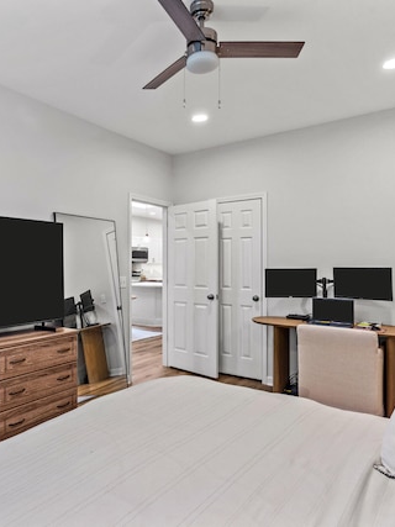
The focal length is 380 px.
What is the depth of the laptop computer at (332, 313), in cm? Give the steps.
Edges: (311, 309), (354, 313)
True span ≈ 40.0 cm
Apparent span = √((354 - 311)² + (313 - 309)²) = 43 px
Distance = focal length · true span / apparent span = 380 · 40.0 / 43 = 353.5 cm
